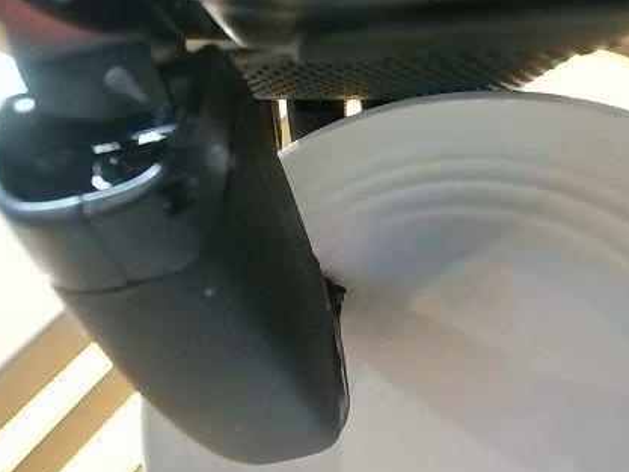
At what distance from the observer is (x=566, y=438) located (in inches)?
4.82

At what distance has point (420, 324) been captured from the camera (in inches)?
5.02

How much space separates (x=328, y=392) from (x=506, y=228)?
0.210 ft

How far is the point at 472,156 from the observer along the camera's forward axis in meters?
0.106

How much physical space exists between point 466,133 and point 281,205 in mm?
54

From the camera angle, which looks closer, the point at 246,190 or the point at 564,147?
the point at 246,190

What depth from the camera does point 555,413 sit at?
0.404 feet

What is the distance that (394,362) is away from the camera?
0.128 m

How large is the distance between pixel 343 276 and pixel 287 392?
0.051 m

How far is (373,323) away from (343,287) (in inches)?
0.56

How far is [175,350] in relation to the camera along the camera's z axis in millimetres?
67

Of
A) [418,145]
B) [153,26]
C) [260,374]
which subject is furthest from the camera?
[418,145]

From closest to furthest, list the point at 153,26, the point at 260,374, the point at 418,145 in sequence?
the point at 153,26 → the point at 260,374 → the point at 418,145

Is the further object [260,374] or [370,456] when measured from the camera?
[370,456]

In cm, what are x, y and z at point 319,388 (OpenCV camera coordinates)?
(0.1, 2.9, 8.3)

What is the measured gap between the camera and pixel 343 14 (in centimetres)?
5.7

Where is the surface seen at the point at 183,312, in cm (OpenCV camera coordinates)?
(-1.8, 1.1, 6.2)

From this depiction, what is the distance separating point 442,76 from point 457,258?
0.170ft

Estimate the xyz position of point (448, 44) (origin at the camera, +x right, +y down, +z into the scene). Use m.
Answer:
(0.019, -0.027, 0.066)

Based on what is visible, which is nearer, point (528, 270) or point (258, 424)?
point (258, 424)

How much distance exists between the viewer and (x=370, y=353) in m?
0.127

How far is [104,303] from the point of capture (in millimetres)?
61
